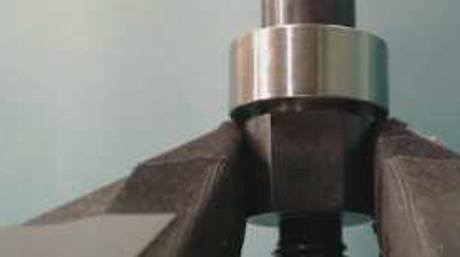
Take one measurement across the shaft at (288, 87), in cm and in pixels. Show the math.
True size: about 2.3 cm
Opposite edges: (231, 87), (386, 87)
Apparent size = 386 - 231 = 155 px
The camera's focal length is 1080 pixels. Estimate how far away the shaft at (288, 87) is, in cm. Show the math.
Distance from the camera = focal length * true size / apparent size = 1080 * 2.3 / 155 = 16.0 cm
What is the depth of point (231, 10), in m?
0.259
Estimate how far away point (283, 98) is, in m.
0.154
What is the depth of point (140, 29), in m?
0.261
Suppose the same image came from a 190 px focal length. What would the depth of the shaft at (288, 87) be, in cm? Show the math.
Distance from the camera = focal length * true size / apparent size = 190 * 2.3 / 155 = 2.8 cm
